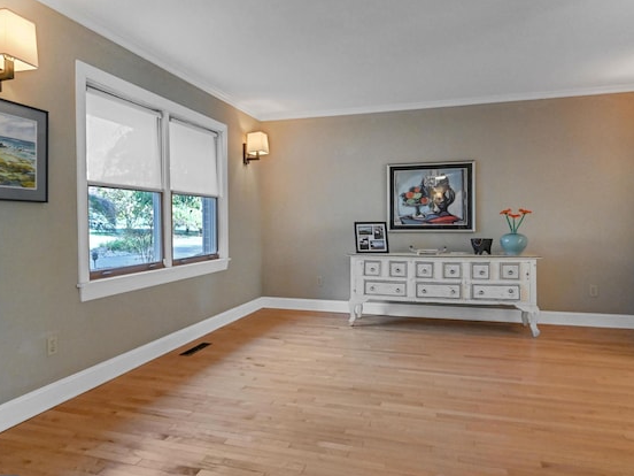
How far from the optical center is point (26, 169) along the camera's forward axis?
2.44 m

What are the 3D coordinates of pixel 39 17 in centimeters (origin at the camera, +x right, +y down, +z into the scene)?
(-169, -134, 253)

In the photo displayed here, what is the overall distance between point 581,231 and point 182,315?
427 centimetres

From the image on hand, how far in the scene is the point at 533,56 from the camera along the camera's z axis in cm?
371

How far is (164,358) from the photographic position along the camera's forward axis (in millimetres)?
3633

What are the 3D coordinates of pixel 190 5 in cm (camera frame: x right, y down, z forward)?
(-81, -148, 268)

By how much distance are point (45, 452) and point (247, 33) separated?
9.46 feet

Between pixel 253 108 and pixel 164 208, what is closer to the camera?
pixel 164 208

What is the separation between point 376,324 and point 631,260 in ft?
9.01

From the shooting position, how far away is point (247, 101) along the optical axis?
497 cm

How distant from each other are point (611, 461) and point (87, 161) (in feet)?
11.5

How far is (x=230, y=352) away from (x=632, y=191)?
4.42 meters

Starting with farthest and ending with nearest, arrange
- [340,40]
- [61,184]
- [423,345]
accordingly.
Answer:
1. [423,345]
2. [340,40]
3. [61,184]

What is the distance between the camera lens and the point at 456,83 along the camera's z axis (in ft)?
14.4

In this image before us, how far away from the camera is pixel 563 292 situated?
4.89m

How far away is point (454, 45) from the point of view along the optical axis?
11.3ft

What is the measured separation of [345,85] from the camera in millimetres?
4407

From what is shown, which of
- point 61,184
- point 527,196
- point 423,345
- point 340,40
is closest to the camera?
point 61,184

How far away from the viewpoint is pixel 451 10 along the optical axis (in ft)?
9.36

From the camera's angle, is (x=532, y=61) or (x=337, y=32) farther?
(x=532, y=61)

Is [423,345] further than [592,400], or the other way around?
[423,345]

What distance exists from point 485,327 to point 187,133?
3735 millimetres

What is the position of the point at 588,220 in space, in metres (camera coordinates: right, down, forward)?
(2.91, -0.19, 4.79)
